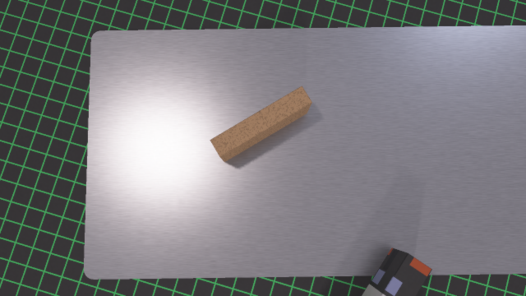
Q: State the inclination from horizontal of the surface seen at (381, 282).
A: 90°
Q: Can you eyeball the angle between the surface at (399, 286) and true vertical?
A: 90°
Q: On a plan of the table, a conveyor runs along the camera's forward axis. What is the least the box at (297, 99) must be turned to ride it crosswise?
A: 31°
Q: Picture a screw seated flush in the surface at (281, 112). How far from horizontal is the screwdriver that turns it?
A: 90°
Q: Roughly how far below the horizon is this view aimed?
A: 83°
